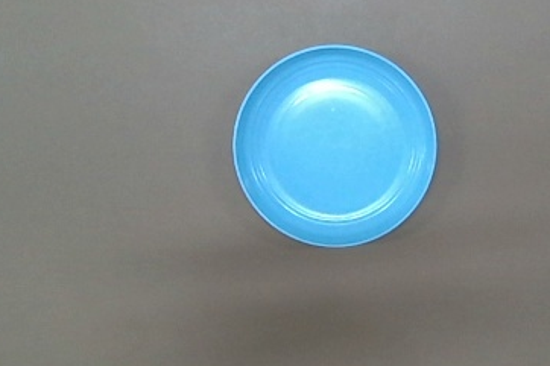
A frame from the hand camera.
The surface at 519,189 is 0 centimetres above the table.
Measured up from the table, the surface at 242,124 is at 2 centimetres.
